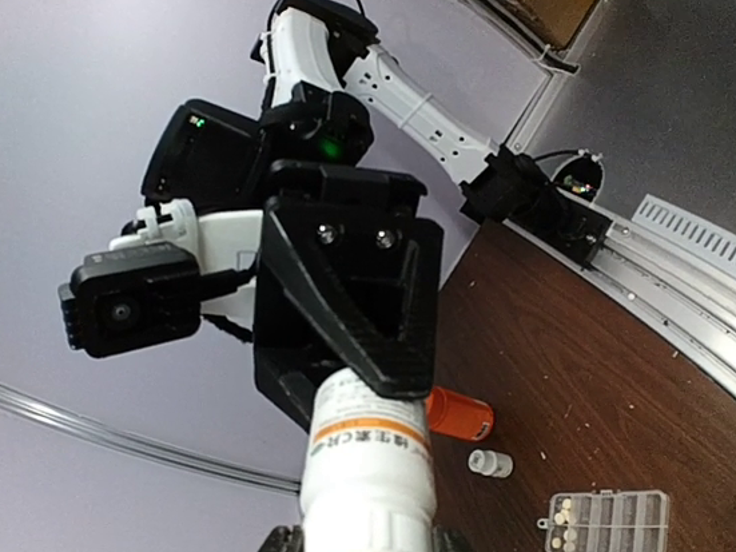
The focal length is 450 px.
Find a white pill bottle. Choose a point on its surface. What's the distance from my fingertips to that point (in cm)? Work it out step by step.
Where the fingertips would meet: pixel (365, 549), depth: about 9.3 cm
White pill bottle: pixel (368, 484), depth: about 9.0 cm
Forward = object depth - fingertip depth = 9.0 - 9.3 = -0.3 cm
Right of the fingertips: about 0.0 cm
Down from the fingertips: about -1.8 cm
Distance = sqrt(forward^2 + right^2 + down^2) = sqrt((-0.3)^2 + 0.0^2 + (-1.8)^2) = 1.8 cm
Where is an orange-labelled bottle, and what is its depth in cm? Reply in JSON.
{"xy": [457, 416], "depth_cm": 52.0}
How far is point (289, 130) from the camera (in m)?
0.260
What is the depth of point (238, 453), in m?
0.934
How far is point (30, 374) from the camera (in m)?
0.728
